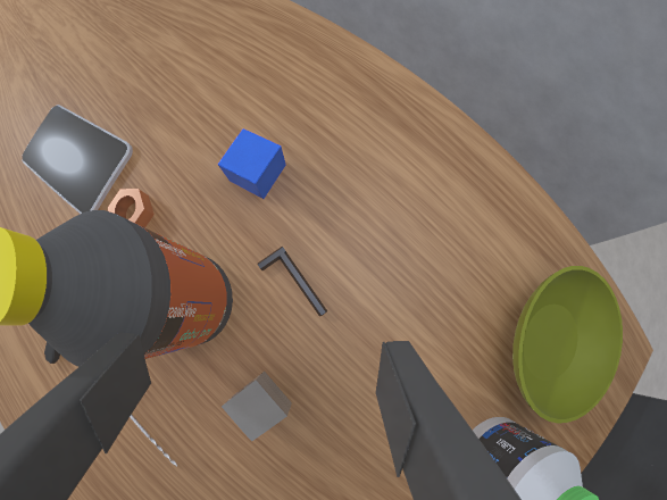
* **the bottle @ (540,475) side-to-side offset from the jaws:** 14 cm right.
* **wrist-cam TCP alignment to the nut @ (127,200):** 13 cm left and 4 cm up.
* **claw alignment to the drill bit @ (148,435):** 11 cm left and 13 cm down.
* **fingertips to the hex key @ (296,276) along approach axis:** 12 cm.
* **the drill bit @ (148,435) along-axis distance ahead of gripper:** 8 cm.
